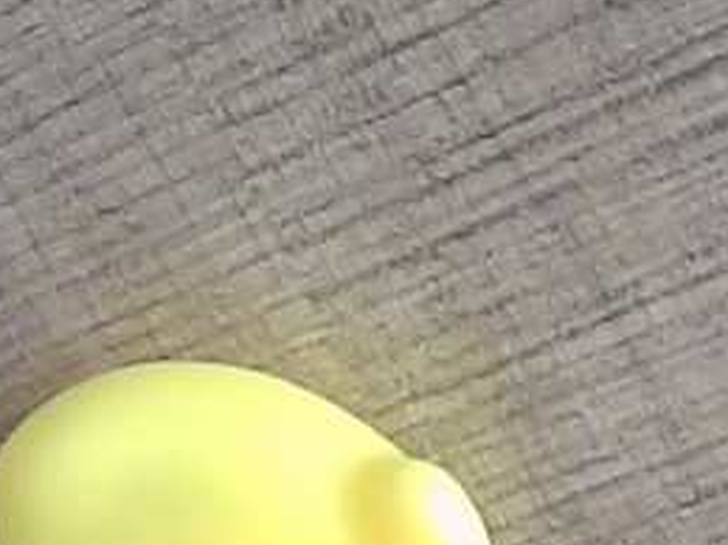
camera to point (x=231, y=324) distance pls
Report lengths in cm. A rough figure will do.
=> Close to 11cm.
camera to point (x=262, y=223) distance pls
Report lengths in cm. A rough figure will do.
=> Looks like 11cm.
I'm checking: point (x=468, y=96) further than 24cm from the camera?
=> No.
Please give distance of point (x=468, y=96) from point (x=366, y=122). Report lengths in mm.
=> My estimate is 7mm.
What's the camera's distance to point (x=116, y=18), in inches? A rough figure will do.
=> Estimated at 4in.
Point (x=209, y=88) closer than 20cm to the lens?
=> Yes.
